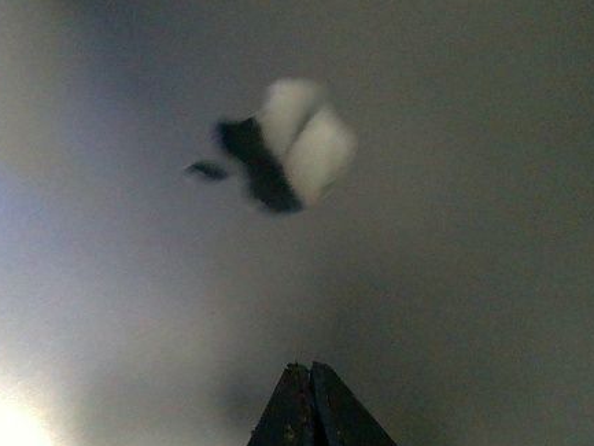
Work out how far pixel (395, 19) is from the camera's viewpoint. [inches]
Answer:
5.7 in
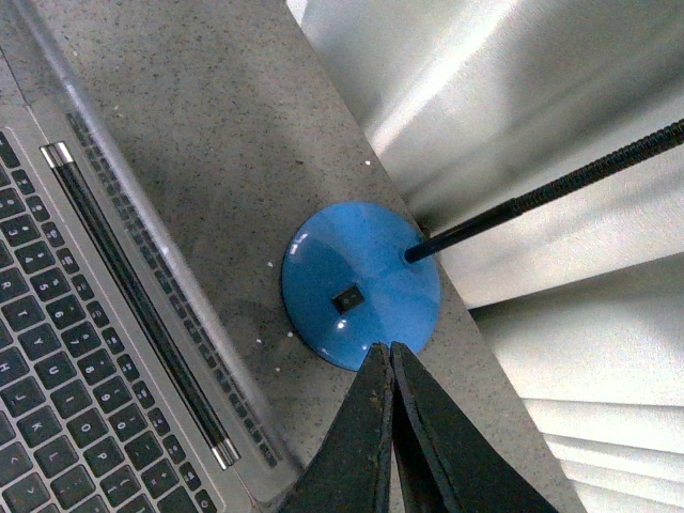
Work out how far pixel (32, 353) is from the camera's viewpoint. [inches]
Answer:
9.5 in
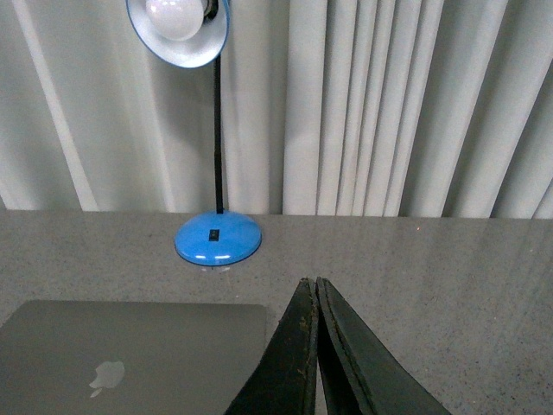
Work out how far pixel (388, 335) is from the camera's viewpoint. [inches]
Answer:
15.9 in
